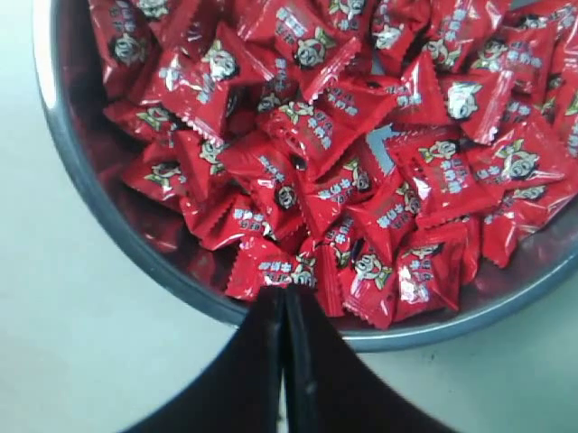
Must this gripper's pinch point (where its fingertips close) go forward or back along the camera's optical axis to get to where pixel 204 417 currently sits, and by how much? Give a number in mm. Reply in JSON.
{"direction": "back", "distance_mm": 59}

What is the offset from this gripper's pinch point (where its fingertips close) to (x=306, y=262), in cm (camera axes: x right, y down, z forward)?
(0.8, -0.7, 5.5)

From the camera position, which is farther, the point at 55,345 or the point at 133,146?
the point at 55,345

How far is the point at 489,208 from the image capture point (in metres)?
0.179

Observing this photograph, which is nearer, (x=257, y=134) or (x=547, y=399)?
(x=257, y=134)

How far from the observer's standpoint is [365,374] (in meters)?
0.076

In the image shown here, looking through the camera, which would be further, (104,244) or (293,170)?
(104,244)

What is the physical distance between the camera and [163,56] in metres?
0.184

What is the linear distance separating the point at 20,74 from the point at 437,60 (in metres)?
0.181

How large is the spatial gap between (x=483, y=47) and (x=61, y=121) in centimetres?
16.6

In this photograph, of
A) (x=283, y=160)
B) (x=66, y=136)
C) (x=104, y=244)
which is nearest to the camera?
(x=66, y=136)

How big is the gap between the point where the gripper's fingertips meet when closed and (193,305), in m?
0.062

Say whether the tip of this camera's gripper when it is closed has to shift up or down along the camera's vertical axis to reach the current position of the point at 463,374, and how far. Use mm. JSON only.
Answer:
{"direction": "down", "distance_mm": 52}

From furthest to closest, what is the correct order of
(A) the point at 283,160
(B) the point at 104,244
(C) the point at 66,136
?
1. (B) the point at 104,244
2. (A) the point at 283,160
3. (C) the point at 66,136

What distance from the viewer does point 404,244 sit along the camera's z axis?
18.8 centimetres

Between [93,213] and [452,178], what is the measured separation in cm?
14.0

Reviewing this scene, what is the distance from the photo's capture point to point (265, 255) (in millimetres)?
179

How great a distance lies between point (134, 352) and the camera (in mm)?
216

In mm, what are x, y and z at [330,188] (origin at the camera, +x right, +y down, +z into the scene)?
(17, -4, 182)

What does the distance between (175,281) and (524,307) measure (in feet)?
0.428

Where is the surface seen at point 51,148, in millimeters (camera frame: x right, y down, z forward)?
(-108, -23, 205)

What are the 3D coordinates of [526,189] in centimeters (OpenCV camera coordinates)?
(9.6, -0.3, 18.0)

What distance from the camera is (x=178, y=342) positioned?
0.214 m

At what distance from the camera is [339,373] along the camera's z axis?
7.5 cm

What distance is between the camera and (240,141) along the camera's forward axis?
185 mm

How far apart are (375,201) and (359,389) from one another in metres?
0.120

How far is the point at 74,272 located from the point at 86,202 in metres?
0.062
